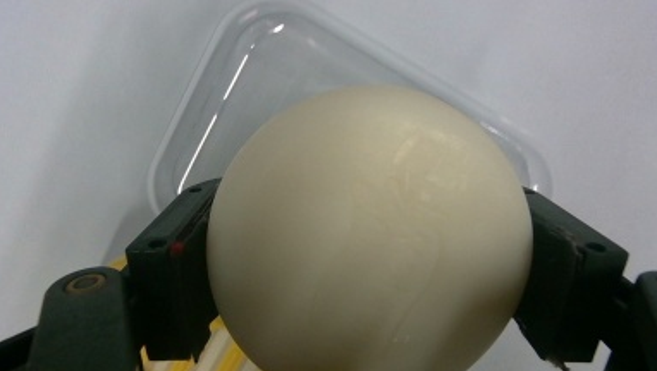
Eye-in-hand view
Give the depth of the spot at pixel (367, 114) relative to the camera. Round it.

0.07 metres

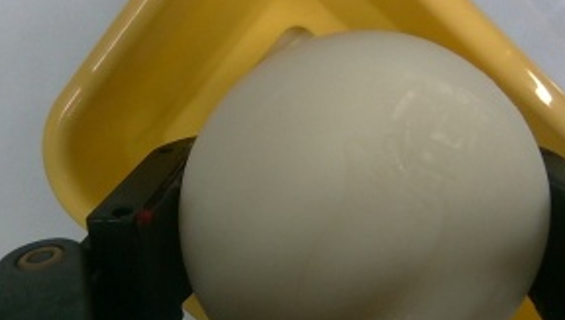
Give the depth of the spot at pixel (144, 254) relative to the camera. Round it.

0.07 metres

